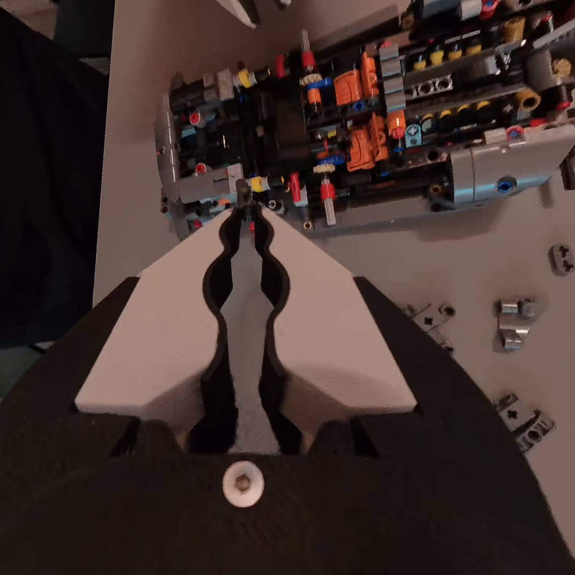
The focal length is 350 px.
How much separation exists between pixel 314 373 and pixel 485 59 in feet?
0.561

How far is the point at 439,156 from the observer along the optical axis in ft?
0.591

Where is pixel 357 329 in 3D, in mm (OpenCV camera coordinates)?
(15, 8, 83)

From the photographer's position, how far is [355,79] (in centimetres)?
19.3

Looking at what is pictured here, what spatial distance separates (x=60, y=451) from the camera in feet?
0.186

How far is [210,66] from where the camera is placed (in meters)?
0.236

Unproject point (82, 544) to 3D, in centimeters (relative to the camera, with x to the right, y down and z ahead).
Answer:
(-2.6, 3.2, 4.5)

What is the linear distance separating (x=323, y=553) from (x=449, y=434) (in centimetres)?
3.1

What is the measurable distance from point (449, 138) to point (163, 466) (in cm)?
19.0

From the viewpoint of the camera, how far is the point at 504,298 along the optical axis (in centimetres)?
20.5

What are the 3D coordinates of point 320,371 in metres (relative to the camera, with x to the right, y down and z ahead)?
(0.006, 0.016, 0.074)

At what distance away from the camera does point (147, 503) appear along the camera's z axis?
50 millimetres

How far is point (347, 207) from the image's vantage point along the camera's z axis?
21.0cm

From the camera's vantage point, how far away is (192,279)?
9.1 cm

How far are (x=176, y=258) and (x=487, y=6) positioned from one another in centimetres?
18.7

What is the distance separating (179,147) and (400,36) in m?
0.141

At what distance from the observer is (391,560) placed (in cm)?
4.9
